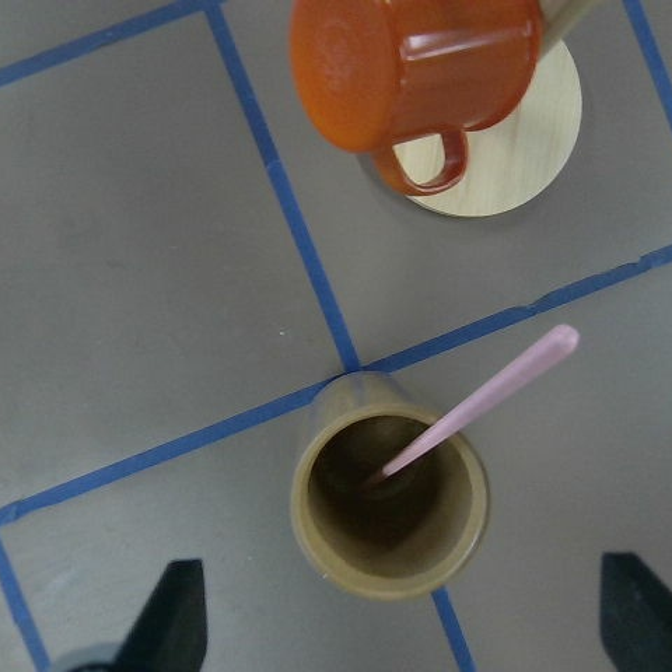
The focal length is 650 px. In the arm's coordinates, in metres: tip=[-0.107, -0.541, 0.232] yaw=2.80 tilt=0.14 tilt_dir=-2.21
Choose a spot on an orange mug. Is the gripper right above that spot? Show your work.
Orange mug: at (392, 73)
Spot straight below the gripper: (357, 442)
Offset right in the picture: about 0.008 m
Offset up in the picture: about 0.147 m
Picture right, in the arm's axes = (cos(yaw), sin(yaw)) = (cos(2.80), sin(2.80)) = (-0.942, 0.335)
Picture up, in the arm's axes = (-sin(yaw), cos(yaw)) = (-0.335, -0.942)
Move = offset right * picture right + offset up * picture up = 0.008 * (-0.942, 0.335) + 0.147 * (-0.335, -0.942) = (-0.057, -0.136) m
Goal = tip + move = (-0.107, -0.541) + (-0.057, -0.136) = (-0.164, -0.677) m
Length of the move = sqrt((-0.057)^2 + (-0.136)^2) = 0.147 m
Lined up (within 0.02 m)? 0.147 >= 0.02, so no
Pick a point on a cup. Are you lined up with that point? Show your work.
Cup: at (392, 539)
Spot straight below the gripper: (357, 442)
Offset right in the picture: about 0.014 m
Offset up in the picture: about -0.041 m
Picture right, in the arm's axes = (cos(yaw), sin(yaw)) = (cos(2.80), sin(2.80)) = (-0.942, 0.335)
Picture up, in the arm's axes = (-sin(yaw), cos(yaw)) = (-0.335, -0.942)
Move = offset right * picture right + offset up * picture up = 0.014 * (-0.942, 0.335) + (-0.041) * (-0.335, -0.942) = (0.001, 0.043) m
Goal = tip + move = (-0.107, -0.541) + (0.001, 0.043) = (-0.106, -0.498) m
Length of the move = sqrt(0.001^2 + 0.043^2) = 0.043 m
Lined up (within 0.02 m)? 0.043 >= 0.02, so no
